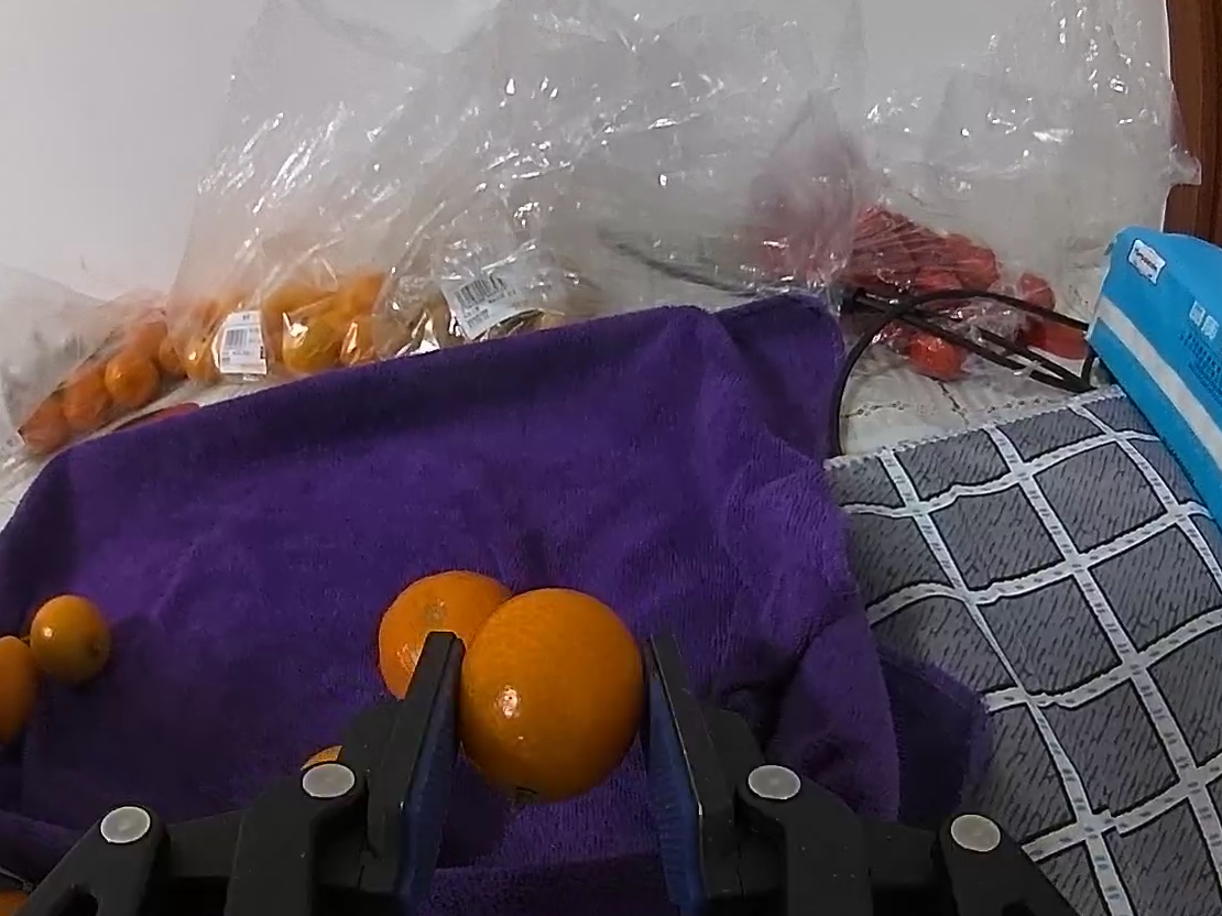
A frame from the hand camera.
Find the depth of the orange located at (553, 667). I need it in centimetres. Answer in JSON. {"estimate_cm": 10.0}
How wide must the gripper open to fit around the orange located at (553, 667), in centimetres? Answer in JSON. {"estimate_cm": 2.9}
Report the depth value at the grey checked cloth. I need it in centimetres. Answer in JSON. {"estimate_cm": 15.1}
